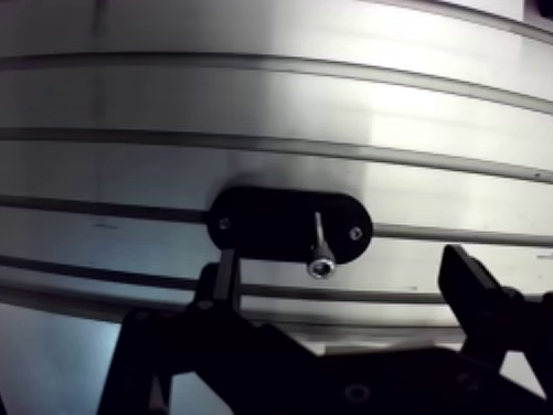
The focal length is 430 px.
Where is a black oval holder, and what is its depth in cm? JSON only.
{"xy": [288, 225], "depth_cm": 25.9}
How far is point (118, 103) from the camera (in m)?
0.250
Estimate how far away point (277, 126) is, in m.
0.253
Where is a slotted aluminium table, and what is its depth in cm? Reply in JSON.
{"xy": [488, 134], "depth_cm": 25.1}
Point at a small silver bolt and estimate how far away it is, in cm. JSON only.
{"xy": [319, 247], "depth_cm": 23.1}
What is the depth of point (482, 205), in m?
0.267
